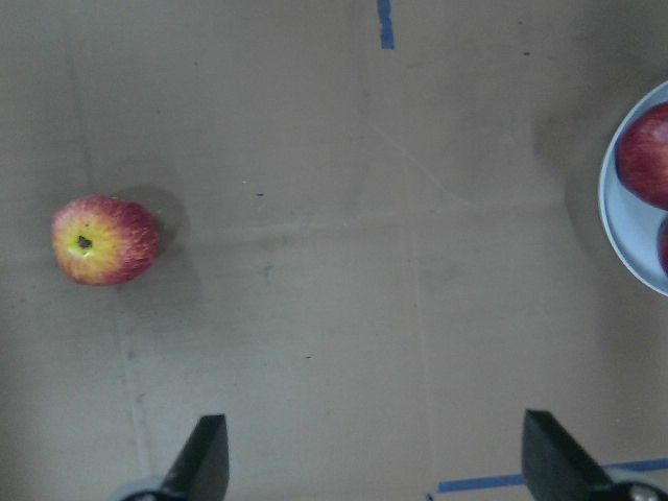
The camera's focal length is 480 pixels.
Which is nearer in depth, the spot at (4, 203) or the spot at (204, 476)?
The spot at (204, 476).
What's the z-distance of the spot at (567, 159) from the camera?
About 15.4 inches.
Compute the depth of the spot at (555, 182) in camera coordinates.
About 15.5 inches.
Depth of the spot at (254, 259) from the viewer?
About 15.7 inches.
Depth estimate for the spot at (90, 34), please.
About 14.9 inches.
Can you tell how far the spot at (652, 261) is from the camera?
About 15.4 inches.
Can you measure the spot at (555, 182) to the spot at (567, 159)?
About 0.8 inches.
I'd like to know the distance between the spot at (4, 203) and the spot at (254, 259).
About 8.2 inches.
